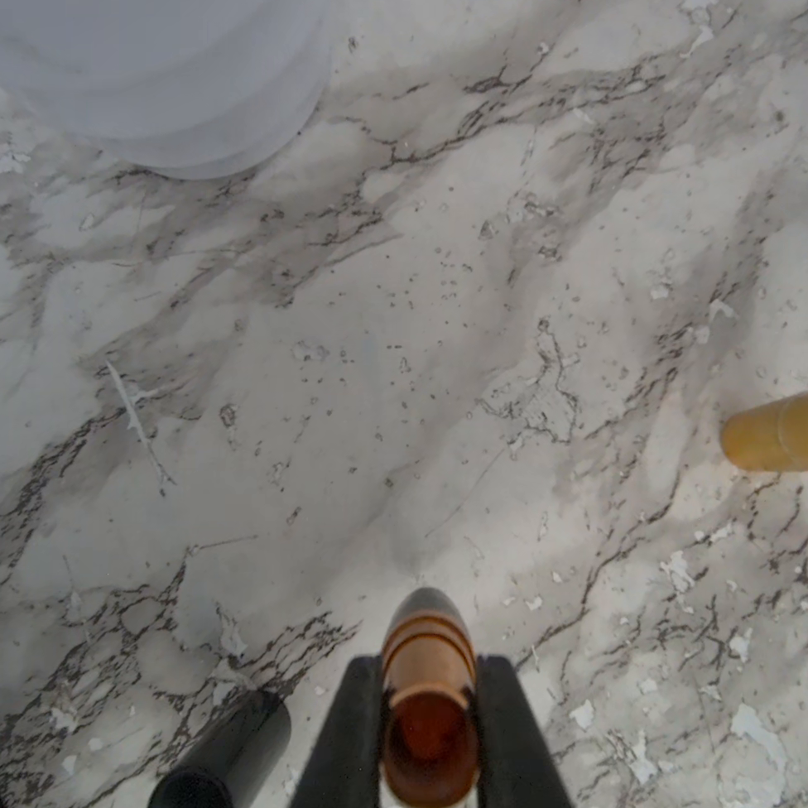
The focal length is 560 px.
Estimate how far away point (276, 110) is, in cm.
17.6
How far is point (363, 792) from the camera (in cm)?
6.8
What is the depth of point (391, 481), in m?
0.177
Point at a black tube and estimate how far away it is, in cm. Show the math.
Position in the image: (198, 805)
Opposite edges: (185, 754), (254, 796)
Span in the image = sqrt((254 - 185)^2 + (796 - 754)^2) = 81 px
Actual span ≈ 1.9 cm
Depth = focal length * actual span / span in the image = 560 * 1.9 / 81 = 13.1 cm
